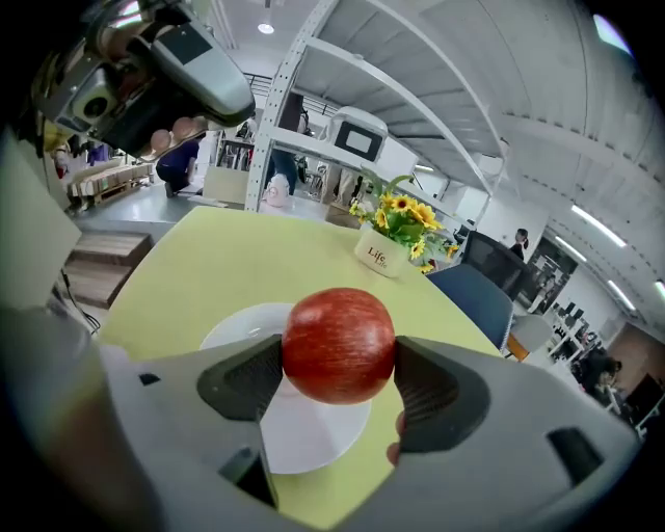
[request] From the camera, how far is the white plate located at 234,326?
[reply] The camera is 126 millimetres from the white plate located at 234,326.
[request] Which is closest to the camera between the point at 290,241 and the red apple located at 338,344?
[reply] Going with the red apple located at 338,344.
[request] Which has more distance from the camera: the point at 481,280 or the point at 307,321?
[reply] The point at 481,280.
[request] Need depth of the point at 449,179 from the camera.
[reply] Roughly 1546 millimetres from the viewpoint.
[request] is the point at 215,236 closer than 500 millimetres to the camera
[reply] Yes.
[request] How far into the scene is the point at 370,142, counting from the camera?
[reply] Roughly 683 millimetres from the viewpoint.
